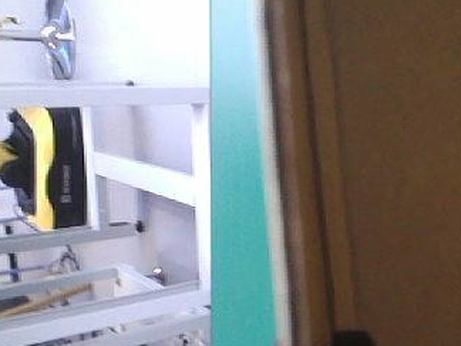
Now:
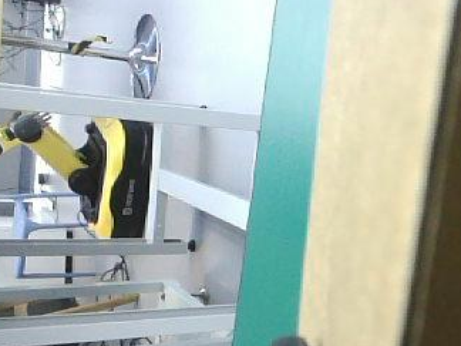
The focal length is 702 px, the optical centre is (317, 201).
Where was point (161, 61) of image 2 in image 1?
[77, 38]
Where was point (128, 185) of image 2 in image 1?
[63, 172]
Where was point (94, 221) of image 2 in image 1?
[32, 213]
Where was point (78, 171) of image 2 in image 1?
[8, 163]
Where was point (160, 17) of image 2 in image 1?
out of view
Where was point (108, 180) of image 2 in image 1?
[41, 169]
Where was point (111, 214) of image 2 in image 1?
[49, 203]
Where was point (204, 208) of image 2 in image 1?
[146, 188]
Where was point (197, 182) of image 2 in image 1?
[134, 162]
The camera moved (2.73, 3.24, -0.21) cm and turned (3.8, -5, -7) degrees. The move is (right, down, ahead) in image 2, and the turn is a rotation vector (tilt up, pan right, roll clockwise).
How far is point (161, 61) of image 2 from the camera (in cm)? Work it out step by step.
Match in image 1: (77, 38)
Lens distortion: small
With the camera's turn undone = (77, 38) rotated by (-3.8, 5, 7) degrees = (164, 66)
Disparity in y = 66 - 61 = 5 px, too small to triangulate
Estimated depth ~ 324.3 cm
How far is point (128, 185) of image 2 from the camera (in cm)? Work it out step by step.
Match in image 1: (63, 172)
Lens distortion: small
With the camera's turn undone = (63, 172) rotated by (-3.8, 5, 7) degrees = (133, 192)
Disparity in y = 192 - 185 = 7 px, too small to triangulate
Estimated depth ~ 312.6 cm
